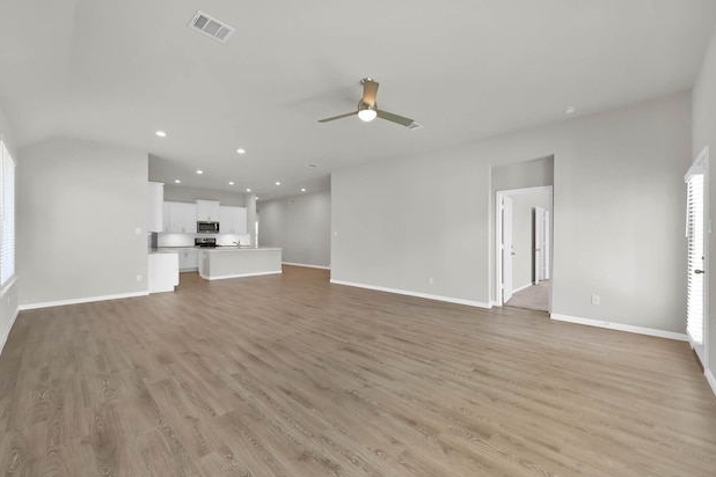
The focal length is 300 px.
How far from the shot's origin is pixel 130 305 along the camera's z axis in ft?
17.5

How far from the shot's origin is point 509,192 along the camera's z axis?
520 cm

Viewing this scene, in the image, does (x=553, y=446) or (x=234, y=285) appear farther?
(x=234, y=285)

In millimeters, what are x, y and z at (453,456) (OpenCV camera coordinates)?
(543, 1234, 1718)

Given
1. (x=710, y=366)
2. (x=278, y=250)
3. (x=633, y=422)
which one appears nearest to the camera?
(x=633, y=422)

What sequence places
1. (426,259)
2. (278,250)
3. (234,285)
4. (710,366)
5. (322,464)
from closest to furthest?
(322,464), (710,366), (426,259), (234,285), (278,250)

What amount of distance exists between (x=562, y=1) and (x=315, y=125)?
10.6 feet

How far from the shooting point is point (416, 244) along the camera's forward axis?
6221mm

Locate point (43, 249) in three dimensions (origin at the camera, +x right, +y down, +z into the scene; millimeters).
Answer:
(-5230, 181, 5081)

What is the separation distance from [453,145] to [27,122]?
6377 mm

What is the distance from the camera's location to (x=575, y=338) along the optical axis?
12.2 ft

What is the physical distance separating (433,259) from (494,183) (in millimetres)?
1770

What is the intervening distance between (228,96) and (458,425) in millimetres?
4007

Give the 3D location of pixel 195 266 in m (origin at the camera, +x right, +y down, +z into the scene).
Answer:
(-5.69, 0.99, 10.66)

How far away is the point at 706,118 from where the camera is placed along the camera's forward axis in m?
2.87

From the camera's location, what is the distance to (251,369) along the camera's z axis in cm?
283

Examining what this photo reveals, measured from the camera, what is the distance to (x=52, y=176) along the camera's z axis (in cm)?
514

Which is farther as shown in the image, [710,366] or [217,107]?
[217,107]

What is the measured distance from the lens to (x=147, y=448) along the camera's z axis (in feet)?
5.81

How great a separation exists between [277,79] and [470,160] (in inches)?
144

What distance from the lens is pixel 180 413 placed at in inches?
83.3

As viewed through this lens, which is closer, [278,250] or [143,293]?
[143,293]

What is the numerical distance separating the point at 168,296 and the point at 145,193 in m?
2.11
